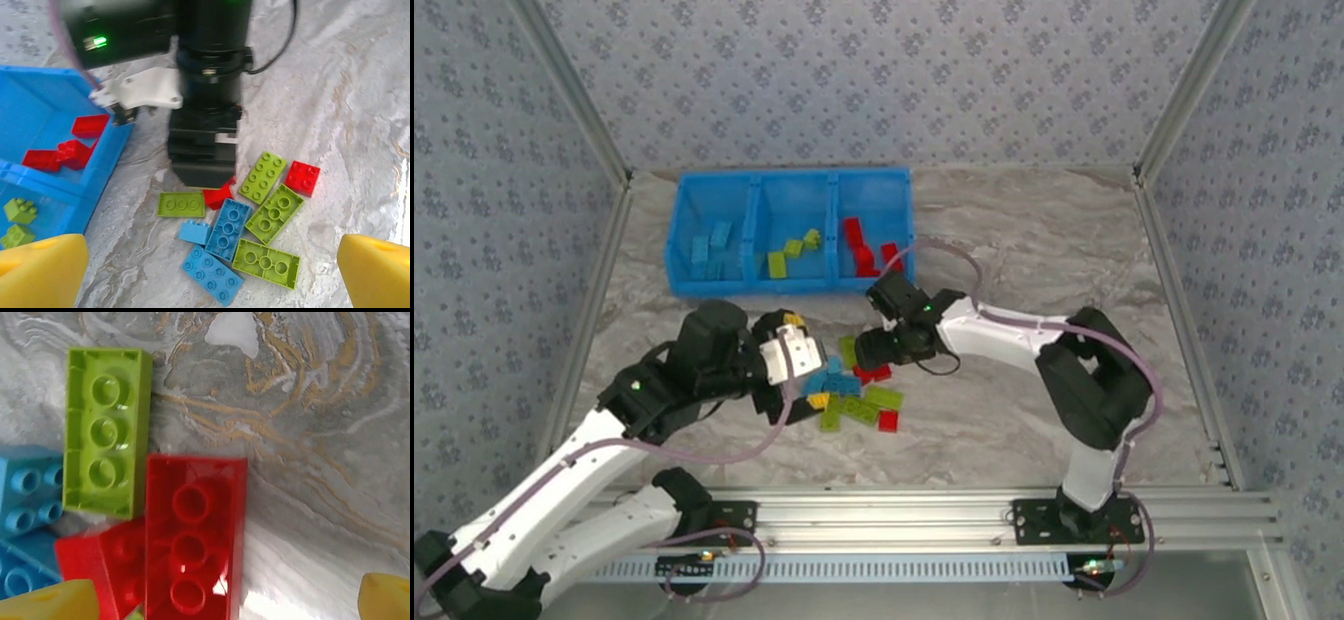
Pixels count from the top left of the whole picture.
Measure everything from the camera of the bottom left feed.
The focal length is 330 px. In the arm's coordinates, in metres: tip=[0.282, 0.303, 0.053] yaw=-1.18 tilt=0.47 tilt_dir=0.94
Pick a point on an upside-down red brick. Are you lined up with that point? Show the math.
Upside-down red brick: at (193, 547)
Spot straight below the gripper: (244, 565)
Offset right in the image ≈ -0.017 m
Offset up in the image ≈ 0.006 m
Image right, in the arm's axes = (cos(yaw), sin(yaw)) = (cos(-1.18), sin(-1.18)) = (0.381, -0.925)
Image up, in the arm's axes = (-sin(yaw), cos(yaw)) = (0.925, 0.381)
Move = offset right * image right + offset up * image up = -0.017 * (0.381, -0.925) + 0.006 * (0.925, 0.381) = (-0.001, 0.018) m
Target = tip + move = (0.282, 0.303) + (-0.001, 0.018) = (0.281, 0.321) m
Distance to move = sqrt((-0.001)^2 + 0.018^2) = 0.018 m
Lined up (within 0.02 m)? 0.018 < 0.02, so yes
